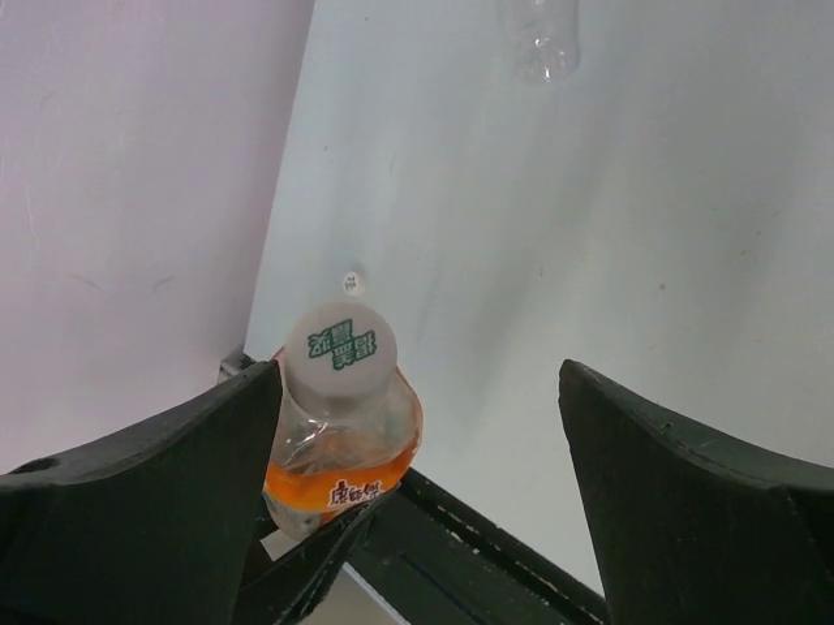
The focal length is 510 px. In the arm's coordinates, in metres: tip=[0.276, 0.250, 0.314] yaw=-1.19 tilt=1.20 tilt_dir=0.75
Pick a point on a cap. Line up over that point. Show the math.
Cap: pixel (340, 350)
Going straight down, the gripper lands at: (418, 373)
Gap right in the picture ≈ -0.012 m
Gap up in the picture ≈ 0.006 m
Picture right, in the arm's axes = (cos(yaw), sin(yaw)) = (cos(-1.19), sin(-1.19)) = (0.372, -0.928)
Picture up, in the arm's axes = (-sin(yaw), cos(yaw)) = (0.928, 0.372)
Move = gap right × picture right + gap up × picture up = -0.012 × (0.372, -0.928) + 0.006 × (0.928, 0.372) = (0.001, 0.013) m
Goal = tip + move = (0.276, 0.250) + (0.001, 0.013) = (0.277, 0.263) m
Distance to move = √(0.001² + 0.013²) = 0.013 m
Lined up to begin with (within 0.02 m)? 0.013 < 0.02, so yes
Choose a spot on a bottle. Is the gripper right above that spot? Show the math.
Bottle: pixel (542, 29)
Going straight down, the gripper lands at: (418, 373)
Gap right in the picture ≈ -0.102 m (measured parallel to the ground, though from here the point appears right of the landing spot)
Gap up in the picture ≈ 0.331 m
Picture right, in the arm's axes = (cos(yaw), sin(yaw)) = (cos(-1.19), sin(-1.19)) = (0.372, -0.928)
Picture up, in the arm's axes = (-sin(yaw), cos(yaw)) = (0.928, 0.372)
Move = gap right × picture right + gap up × picture up = -0.102 × (0.372, -0.928) + 0.331 × (0.928, 0.372) = (0.269, 0.218) m
Goal = tip + move = (0.276, 0.250) + (0.269, 0.218) = (0.545, 0.468) m
Distance to move = √(0.269² + 0.218²) = 0.346 m
Lined up (within 0.02 m)? 0.346 ≥ 0.02, so no
